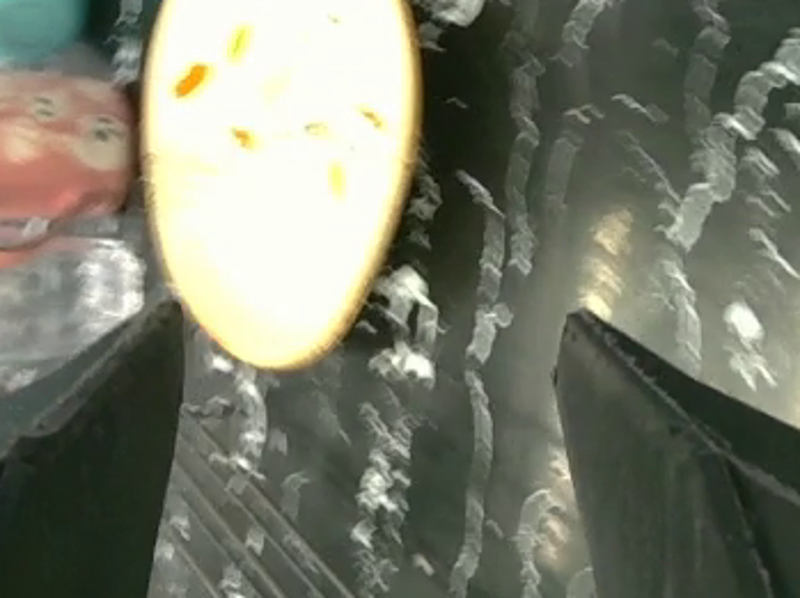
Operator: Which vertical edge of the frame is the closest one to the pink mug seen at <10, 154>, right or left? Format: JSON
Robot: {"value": "left"}
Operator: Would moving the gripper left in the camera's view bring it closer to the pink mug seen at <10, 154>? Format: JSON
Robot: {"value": "yes"}
